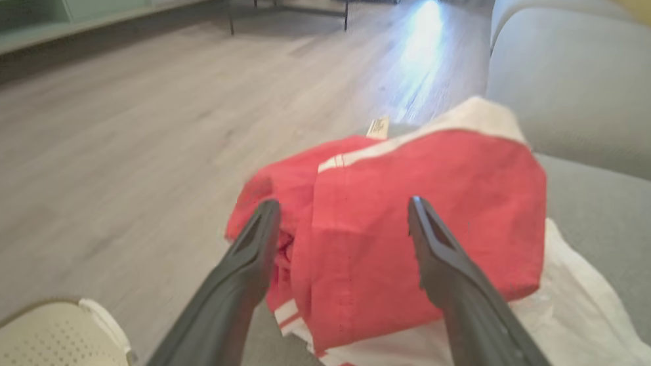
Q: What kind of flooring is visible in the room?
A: Pale wood-look planks
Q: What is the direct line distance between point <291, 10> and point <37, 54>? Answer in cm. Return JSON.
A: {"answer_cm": 152.1}
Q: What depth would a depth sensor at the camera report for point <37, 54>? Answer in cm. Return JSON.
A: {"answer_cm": 161.3}
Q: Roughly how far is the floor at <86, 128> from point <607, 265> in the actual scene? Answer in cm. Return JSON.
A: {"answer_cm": 135.1}
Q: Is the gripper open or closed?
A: The gripper is open.
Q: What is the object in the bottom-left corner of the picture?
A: A cream-coloured perforated basket or container
